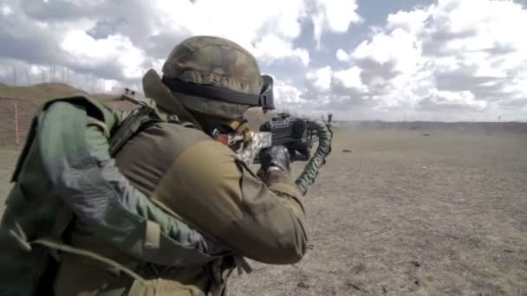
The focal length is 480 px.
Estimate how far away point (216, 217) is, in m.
0.99
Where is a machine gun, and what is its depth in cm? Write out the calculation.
Pixel: (294, 143)
Edge pixels: (252, 137), (330, 151)
Apparent size = √((330 - 252)² + (151 - 137)²) = 79 px
True size ≈ 30.3 cm
Depth = focal length · true size / apparent size = 480 · 30.3 / 79 = 184.1 cm
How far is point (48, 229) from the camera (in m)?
0.97
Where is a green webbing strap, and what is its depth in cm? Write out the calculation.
Pixel: (67, 248)
Edge pixels: (9, 231), (143, 279)
Apparent size = √((143 - 9)² + (279 - 231)²) = 142 px
True size ≈ 28.3 cm
Depth = focal length · true size / apparent size = 480 · 28.3 / 142 = 95.7 cm
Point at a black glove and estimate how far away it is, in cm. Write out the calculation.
Pixel: (276, 158)
Edge pixels: (260, 155), (290, 161)
Apparent size = √((290 - 260)² + (161 - 155)²) = 31 px
True size ≈ 9.1 cm
Depth = focal length · true size / apparent size = 480 · 9.1 / 31 = 140.9 cm
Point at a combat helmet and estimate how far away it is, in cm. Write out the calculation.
Pixel: (216, 78)
Edge pixels: (165, 61), (272, 97)
Apparent size = √((272 - 165)² + (97 - 61)²) = 113 px
True size ≈ 28.1 cm
Depth = focal length · true size / apparent size = 480 · 28.1 / 113 = 119.4 cm
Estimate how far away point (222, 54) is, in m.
1.19
